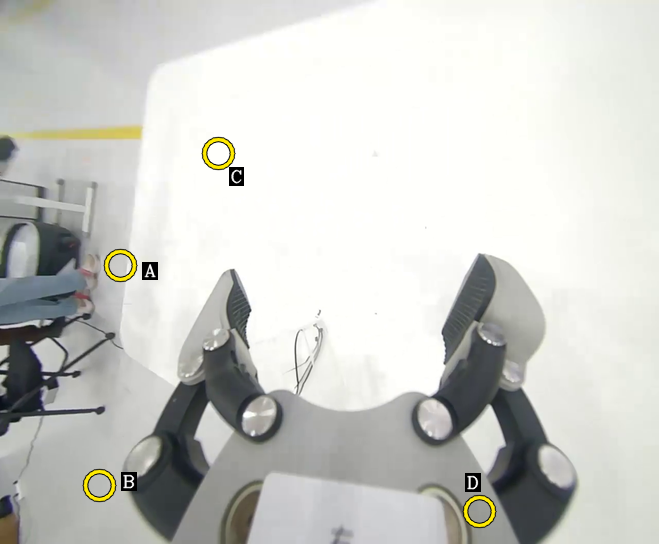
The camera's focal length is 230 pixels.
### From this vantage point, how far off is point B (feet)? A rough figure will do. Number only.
6

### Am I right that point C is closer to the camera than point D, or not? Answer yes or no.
No

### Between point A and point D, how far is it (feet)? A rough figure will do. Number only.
8

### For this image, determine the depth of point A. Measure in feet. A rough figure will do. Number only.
6

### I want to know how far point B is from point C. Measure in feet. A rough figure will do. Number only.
10

